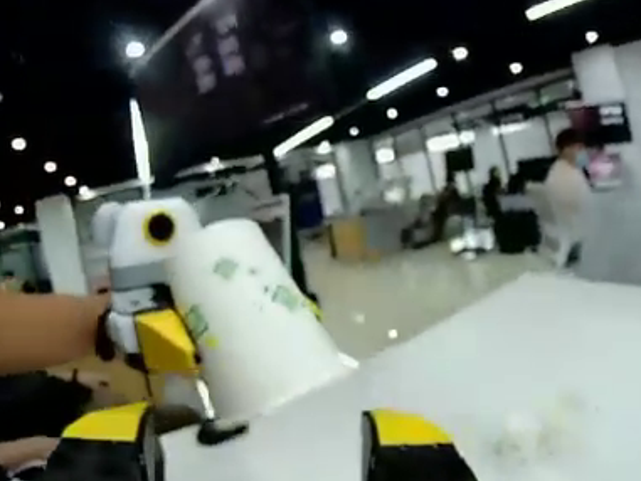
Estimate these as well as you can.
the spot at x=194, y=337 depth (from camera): 142 mm
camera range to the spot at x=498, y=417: 467 mm
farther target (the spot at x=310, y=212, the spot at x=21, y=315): the spot at x=310, y=212
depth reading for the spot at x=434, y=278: 4334 mm
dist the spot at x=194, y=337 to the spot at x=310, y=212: 5821 mm
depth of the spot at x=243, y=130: 664 mm
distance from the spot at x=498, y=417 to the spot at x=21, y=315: 657 mm
